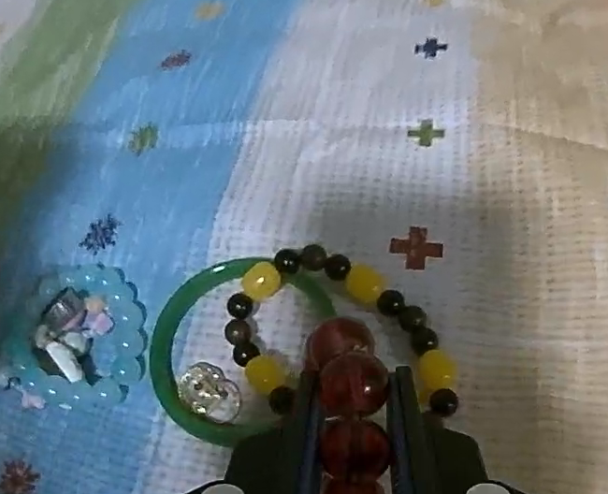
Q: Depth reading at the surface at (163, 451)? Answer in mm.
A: about 191mm
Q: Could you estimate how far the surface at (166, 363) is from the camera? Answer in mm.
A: about 210mm
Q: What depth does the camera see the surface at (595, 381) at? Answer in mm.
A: about 175mm
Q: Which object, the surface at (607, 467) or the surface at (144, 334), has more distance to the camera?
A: the surface at (144, 334)
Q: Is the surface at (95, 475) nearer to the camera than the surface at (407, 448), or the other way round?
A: the surface at (407, 448)
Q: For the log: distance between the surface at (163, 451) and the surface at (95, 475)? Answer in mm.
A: about 29mm
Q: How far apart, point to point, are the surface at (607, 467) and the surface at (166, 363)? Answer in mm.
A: about 161mm
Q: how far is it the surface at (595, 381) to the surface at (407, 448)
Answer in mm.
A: about 120mm
